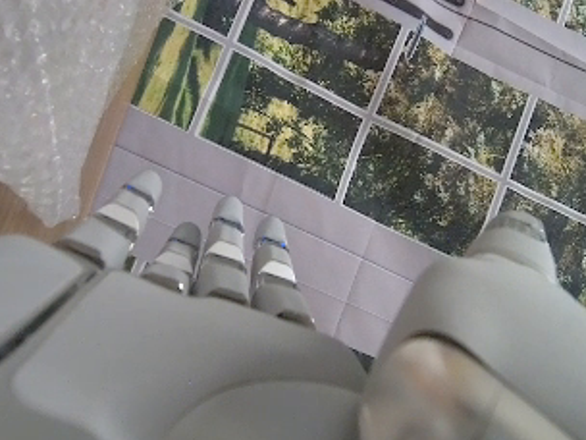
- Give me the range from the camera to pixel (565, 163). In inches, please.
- 22.8 inches
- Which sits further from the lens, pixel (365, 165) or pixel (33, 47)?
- pixel (365, 165)
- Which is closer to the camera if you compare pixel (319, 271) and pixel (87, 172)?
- pixel (87, 172)
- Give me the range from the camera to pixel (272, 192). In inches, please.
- 21.1 inches
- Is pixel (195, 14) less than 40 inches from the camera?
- yes
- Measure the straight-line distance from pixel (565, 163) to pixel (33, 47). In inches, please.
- 24.8 inches
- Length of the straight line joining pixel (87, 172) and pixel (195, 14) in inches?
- 8.8 inches
